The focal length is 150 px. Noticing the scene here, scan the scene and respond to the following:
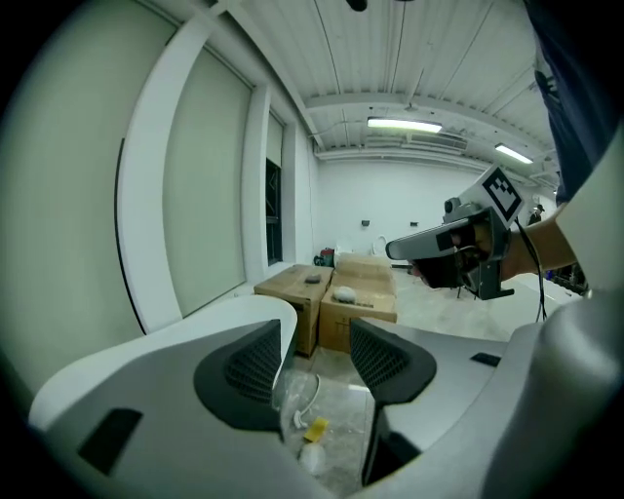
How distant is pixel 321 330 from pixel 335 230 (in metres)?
2.54

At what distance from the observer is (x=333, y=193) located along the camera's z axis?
317.8 centimetres

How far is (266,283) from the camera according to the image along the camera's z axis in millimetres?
1125

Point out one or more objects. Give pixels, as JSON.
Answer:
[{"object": "sponge", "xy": [314, 427]}]

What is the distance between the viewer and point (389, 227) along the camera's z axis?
303.6cm

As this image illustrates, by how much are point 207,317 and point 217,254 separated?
0.51 meters

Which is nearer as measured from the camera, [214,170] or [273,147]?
[214,170]

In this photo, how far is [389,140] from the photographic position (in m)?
2.32

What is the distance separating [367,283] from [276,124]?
2268 mm

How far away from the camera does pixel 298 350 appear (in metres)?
0.99

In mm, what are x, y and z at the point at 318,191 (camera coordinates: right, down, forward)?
(110, -1293, 3171)

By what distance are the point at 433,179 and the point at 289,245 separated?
3410mm

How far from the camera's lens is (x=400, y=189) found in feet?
9.25

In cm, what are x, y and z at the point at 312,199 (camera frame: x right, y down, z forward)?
(-1.8, -96.4, 276.1)

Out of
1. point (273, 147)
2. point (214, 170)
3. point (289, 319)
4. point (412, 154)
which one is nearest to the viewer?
point (289, 319)

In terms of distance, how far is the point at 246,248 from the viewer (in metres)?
1.35

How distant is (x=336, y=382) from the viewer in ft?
2.54

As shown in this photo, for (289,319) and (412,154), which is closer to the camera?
(289,319)
